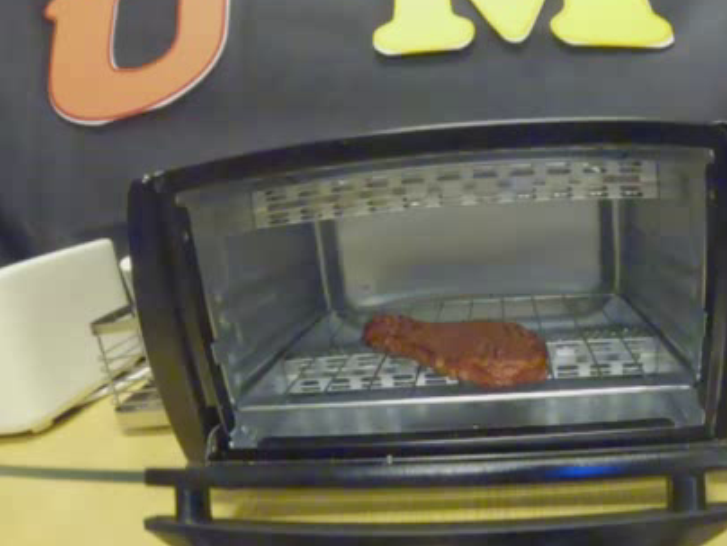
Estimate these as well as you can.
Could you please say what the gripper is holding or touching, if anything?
No gripper fingers are clearly visible, and nothing is seen being held.
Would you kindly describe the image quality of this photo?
Slightly blurry and grainy.
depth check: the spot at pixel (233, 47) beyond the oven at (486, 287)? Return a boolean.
True
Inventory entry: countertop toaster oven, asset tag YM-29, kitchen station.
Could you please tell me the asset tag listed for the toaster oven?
The asset tag listed for the toaster oven is YM-29.
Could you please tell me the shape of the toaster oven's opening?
The toaster oven's opening is roughly rectangular.
